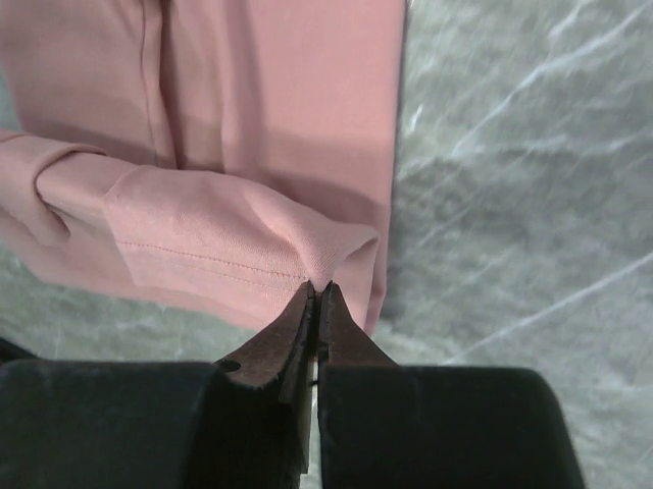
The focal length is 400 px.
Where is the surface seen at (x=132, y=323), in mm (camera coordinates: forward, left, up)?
(313, 159, -64)

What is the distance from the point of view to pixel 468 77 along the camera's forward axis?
0.181 meters

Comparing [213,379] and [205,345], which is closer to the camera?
[213,379]

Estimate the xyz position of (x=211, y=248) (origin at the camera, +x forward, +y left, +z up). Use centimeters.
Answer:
(16.8, 5.2, -0.2)

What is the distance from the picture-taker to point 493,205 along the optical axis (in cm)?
20.3

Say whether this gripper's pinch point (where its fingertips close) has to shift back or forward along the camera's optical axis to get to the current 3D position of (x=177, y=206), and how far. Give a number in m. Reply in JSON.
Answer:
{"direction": "forward", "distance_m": 0.022}

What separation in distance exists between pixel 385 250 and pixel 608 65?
131 millimetres

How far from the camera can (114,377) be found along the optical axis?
0.108 ft

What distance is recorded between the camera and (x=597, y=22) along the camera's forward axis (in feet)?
0.529

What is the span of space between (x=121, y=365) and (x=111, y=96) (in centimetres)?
23.8

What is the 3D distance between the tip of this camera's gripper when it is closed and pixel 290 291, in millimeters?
19

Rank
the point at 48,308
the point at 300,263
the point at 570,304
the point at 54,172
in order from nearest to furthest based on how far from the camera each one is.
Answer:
the point at 300,263 → the point at 54,172 → the point at 570,304 → the point at 48,308

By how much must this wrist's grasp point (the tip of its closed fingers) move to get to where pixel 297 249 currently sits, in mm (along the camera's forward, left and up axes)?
(10, 10, 16)

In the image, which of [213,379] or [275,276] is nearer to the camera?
[213,379]

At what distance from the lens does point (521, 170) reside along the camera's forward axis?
192 millimetres

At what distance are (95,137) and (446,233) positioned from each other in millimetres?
213

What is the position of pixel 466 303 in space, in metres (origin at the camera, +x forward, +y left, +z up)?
(0.231, -0.076, -0.035)

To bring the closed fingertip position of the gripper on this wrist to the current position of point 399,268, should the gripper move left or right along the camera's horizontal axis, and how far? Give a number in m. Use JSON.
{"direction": "right", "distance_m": 0.043}

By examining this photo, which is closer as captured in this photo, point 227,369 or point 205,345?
point 227,369

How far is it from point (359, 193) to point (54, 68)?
190mm

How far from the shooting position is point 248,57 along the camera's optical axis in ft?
0.654

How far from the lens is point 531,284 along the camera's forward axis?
0.216 m

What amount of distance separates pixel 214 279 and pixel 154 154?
0.325ft

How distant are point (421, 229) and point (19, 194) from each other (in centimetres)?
20.1

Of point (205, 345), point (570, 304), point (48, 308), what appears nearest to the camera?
point (570, 304)

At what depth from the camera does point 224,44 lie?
0.195 metres

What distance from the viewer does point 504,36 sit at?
17.1 cm
